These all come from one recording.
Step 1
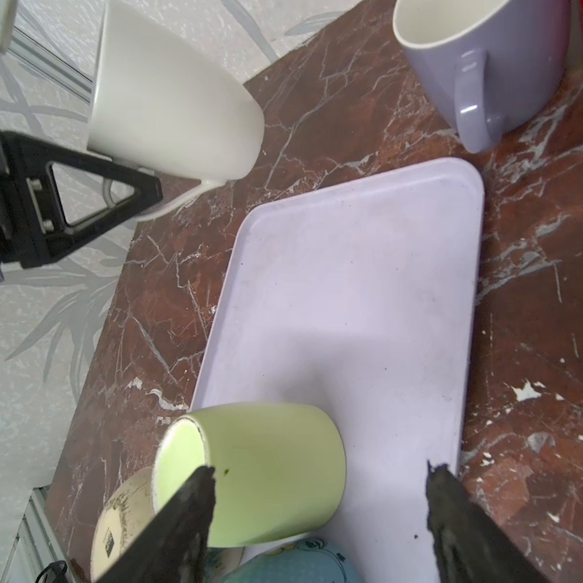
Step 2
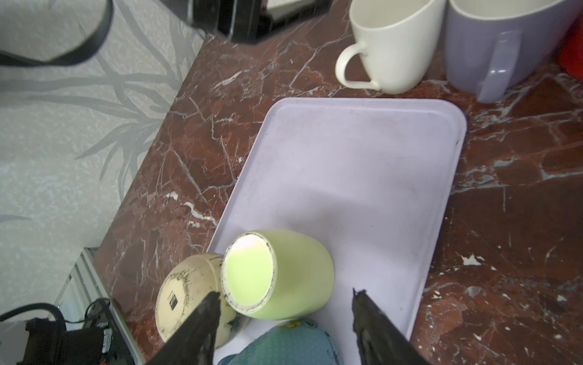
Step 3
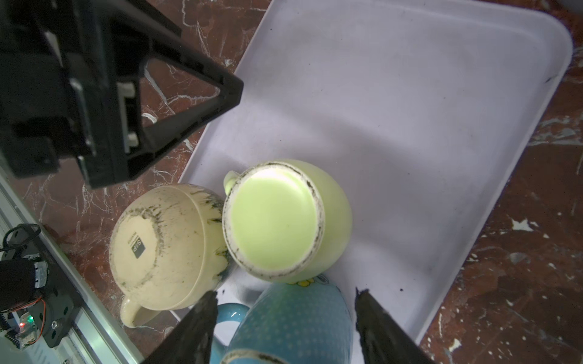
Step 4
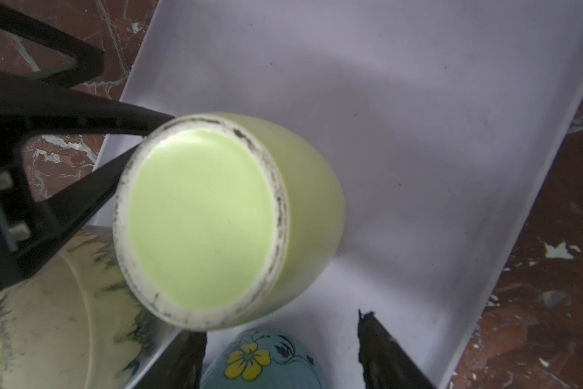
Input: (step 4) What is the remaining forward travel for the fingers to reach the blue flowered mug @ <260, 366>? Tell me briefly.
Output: Close to 1.5 cm.
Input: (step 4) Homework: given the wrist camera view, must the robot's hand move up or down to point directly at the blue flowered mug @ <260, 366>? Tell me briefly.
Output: Should be down.
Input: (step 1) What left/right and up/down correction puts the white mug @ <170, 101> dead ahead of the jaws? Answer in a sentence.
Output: Shift 8.1 cm left and 9.5 cm up.
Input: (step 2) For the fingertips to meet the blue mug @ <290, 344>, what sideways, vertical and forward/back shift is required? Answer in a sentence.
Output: 0.7 cm right, 10.1 cm down and 3.5 cm forward to get there.
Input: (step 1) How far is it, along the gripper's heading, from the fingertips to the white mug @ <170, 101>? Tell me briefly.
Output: 15.3 cm.
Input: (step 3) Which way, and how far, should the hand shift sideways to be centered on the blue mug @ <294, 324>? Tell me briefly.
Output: 0.7 cm right, more or less.
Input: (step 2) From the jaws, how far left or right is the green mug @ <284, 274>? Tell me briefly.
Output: About 0.2 cm right, I think.
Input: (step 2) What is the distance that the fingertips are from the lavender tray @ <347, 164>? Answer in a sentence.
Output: The gap is 20.4 cm.
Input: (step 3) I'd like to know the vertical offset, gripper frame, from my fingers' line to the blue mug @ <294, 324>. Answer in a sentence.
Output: Offset is 3.1 cm down.
